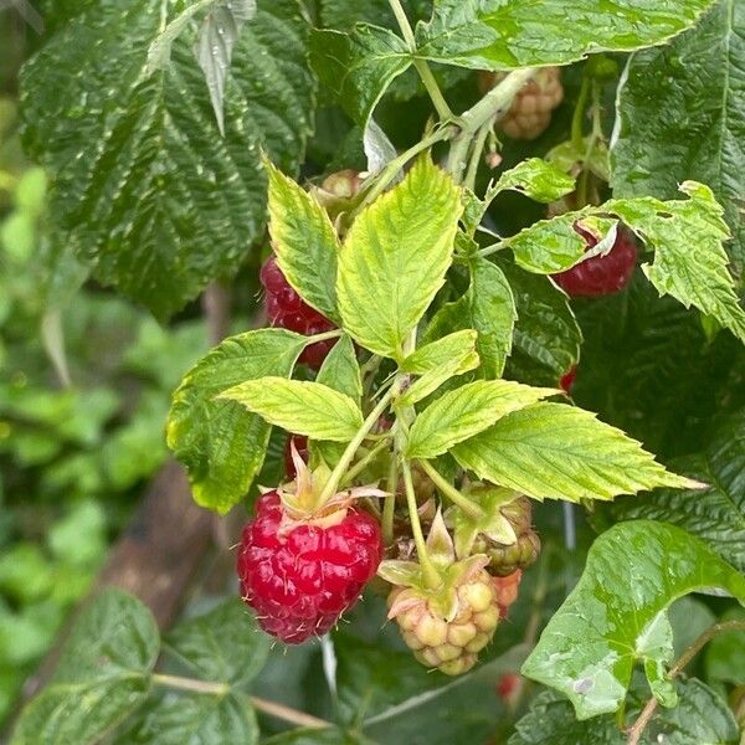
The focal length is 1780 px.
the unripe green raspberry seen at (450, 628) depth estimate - 24.2 centimetres
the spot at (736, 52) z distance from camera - 27.5 centimetres
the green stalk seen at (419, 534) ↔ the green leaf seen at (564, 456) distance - 2.2 centimetres
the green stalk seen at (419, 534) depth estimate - 23.7 centimetres
